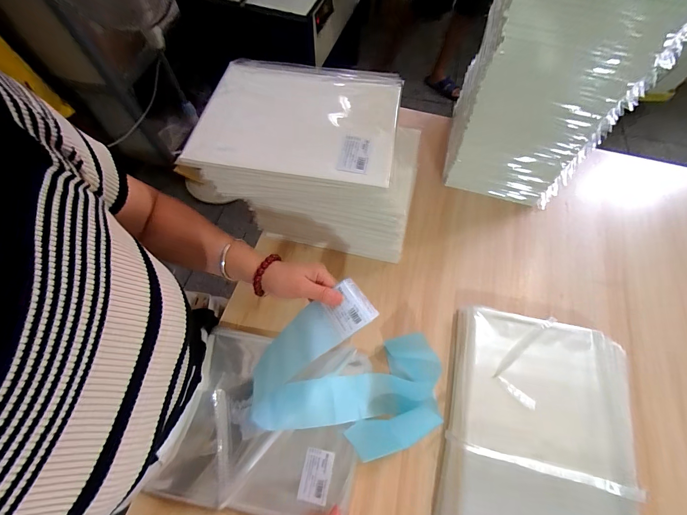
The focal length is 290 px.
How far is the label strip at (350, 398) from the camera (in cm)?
39.3
